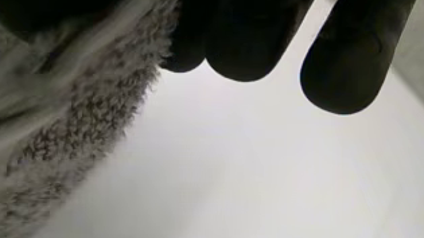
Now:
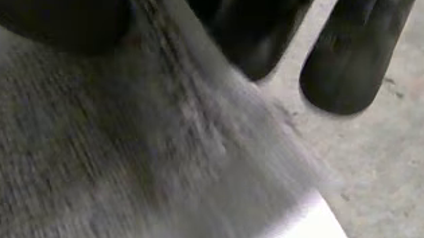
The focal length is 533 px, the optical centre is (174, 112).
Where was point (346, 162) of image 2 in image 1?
[423, 56]
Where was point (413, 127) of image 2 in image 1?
out of view
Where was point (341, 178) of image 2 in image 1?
[420, 70]
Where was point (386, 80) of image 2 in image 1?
out of view
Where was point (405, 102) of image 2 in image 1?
out of view
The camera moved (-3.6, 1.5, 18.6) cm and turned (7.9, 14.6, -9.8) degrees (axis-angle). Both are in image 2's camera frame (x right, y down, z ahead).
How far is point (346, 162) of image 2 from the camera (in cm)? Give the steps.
Same point in image 1: (423, 56)
Lens distortion: small
With the camera's turn undone = (423, 56) rotated by (-7.9, -14.6, 9.8) degrees = (272, 160)
Shift in x = 272 - 346 = -74 px
Pixels from centre = 272 - 174 = 98 px
Depth = (focal length * move right - pixels from centre * move ahead) / shift = (533 * (-3.6) - 98 * 18.6) / (-74) = (-1918.8 - 1822.8) / (-74) = -3741.6 / (-74) = 50.6 cm
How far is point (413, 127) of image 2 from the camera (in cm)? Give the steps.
Same point in image 1: out of view, so can't triangulate
Depth by eye: about 47.8 cm
